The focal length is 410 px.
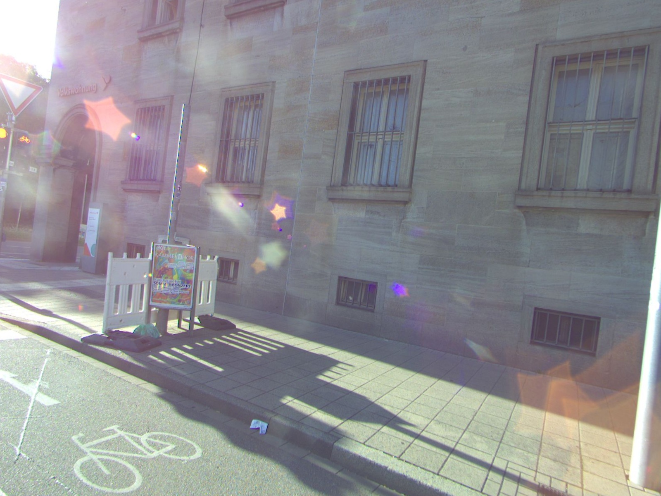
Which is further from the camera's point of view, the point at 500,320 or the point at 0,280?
the point at 0,280

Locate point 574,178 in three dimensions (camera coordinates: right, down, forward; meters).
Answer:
(3.68, -1.00, 6.28)

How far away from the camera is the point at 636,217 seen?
18.5 feet

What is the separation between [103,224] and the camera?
1120cm

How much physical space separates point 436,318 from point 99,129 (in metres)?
11.1

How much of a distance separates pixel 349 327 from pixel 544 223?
3.61 meters

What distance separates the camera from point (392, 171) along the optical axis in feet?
25.4

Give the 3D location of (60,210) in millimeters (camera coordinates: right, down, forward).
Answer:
(-9197, -1245, 13711)

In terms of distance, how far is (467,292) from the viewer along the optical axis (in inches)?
260

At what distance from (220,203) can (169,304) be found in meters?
4.18

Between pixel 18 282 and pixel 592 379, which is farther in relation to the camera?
pixel 18 282

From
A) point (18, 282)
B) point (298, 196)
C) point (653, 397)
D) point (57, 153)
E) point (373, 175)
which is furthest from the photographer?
point (57, 153)

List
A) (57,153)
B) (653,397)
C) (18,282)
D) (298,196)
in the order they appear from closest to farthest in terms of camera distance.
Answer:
(653,397) → (298,196) → (18,282) → (57,153)

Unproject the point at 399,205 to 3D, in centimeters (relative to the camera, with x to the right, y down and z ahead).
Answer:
(122, -72, 727)

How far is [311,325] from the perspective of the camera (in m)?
7.70

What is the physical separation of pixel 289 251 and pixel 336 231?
3.77 ft

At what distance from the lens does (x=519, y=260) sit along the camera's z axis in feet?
20.6

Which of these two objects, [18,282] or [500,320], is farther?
[18,282]

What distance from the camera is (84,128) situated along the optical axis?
13662 mm

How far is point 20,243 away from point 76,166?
10.7 m

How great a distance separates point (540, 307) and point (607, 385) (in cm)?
125

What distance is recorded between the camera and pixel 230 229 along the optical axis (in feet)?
30.2

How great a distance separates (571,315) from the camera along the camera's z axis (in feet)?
19.7
